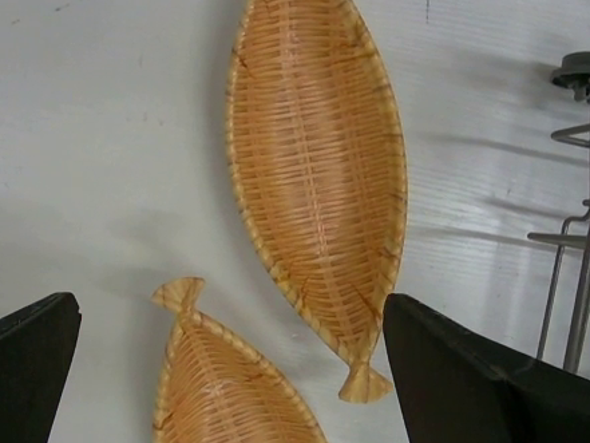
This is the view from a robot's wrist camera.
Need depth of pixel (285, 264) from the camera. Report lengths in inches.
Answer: 12 inches, roughly.
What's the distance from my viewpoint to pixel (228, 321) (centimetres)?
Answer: Somewhere near 34 centimetres.
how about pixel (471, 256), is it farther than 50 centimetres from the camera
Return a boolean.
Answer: False
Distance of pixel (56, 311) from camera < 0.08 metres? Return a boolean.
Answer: False
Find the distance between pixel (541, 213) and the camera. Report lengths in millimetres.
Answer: 375 millimetres, roughly.
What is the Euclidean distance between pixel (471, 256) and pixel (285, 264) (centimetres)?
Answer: Best guess: 14 centimetres.
